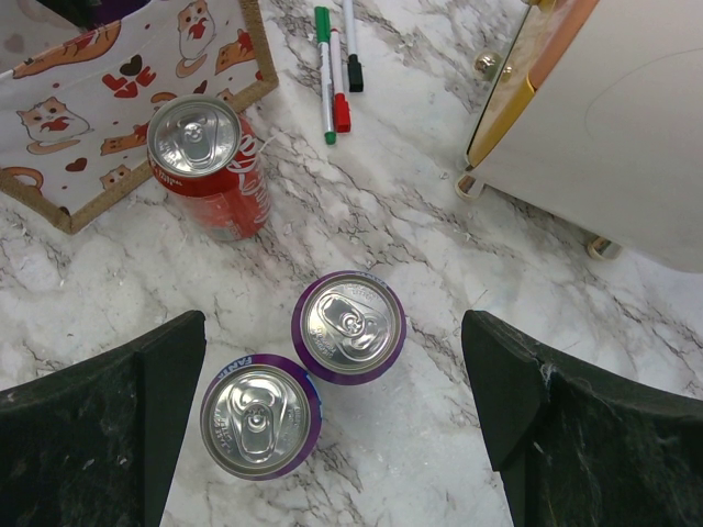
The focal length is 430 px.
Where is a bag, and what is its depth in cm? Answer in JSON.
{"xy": [79, 103], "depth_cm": 25.6}
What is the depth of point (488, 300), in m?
0.36
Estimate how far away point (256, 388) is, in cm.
22.1
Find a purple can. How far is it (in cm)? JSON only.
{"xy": [347, 326], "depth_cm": 23.2}
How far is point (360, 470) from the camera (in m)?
0.32
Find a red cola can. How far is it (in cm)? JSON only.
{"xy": [201, 147], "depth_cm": 24.9}
